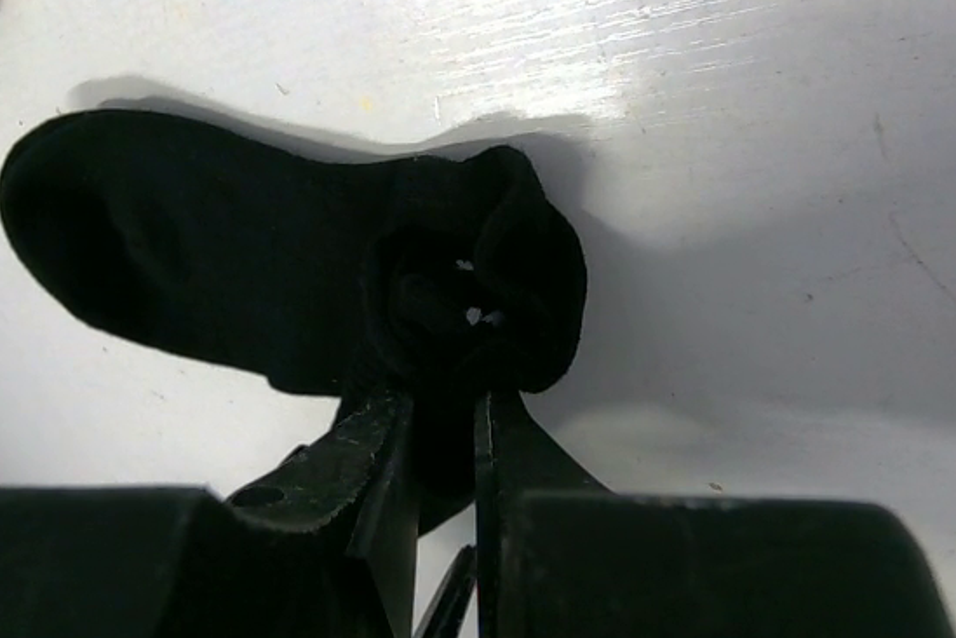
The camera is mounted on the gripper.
Would moving the gripper leftward in the image take it from the black sock @ (204, 243) toward the small roll @ (490, 279)?
no
From the camera's perspective, is 'to the left of the small roll @ (490, 279)' a wrong description of where the black sock @ (204, 243) is?
no
